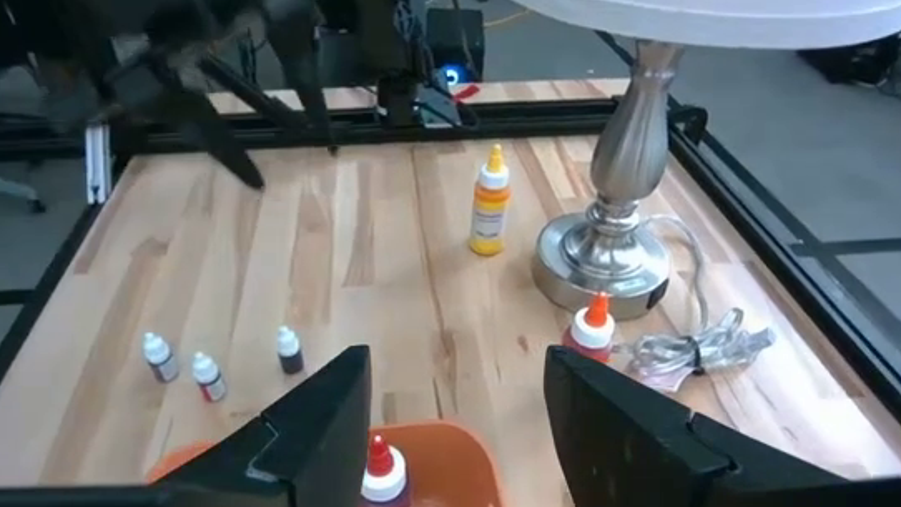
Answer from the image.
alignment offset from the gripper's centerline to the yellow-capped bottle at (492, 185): 5.9 centimetres right, 3.8 centimetres down
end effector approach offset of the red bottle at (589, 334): 23.7 centimetres
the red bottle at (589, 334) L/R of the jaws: Right
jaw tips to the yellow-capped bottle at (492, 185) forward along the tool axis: 41.9 centimetres
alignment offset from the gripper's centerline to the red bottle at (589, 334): 10.5 centimetres right, 10.6 centimetres down
